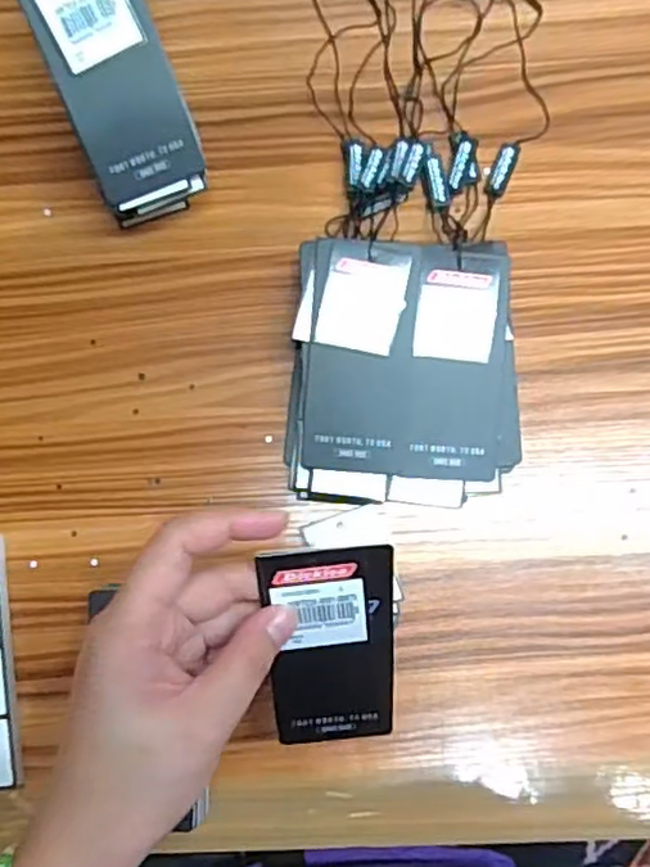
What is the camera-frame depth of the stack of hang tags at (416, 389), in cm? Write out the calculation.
Opposite edges: (403, 243), (403, 503)
Physical size across the line of sight ≈ 12.5 cm
Size in the image = 503 − 243 = 260 px
Focal length ≈ 770 px
Depth = focal length × physical size ÷ size in the image = 770 × 12.5 ÷ 260 = 37.0 cm
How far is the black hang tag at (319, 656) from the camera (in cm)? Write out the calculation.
Opposite edges: (324, 550), (324, 742)
Physical size across the line of sight ≈ 7.5 cm
Size in the image = 742 − 550 = 192 px
Depth = focal length × physical size ÷ size in the image = 770 × 7.5 ÷ 192 = 30.1 cm
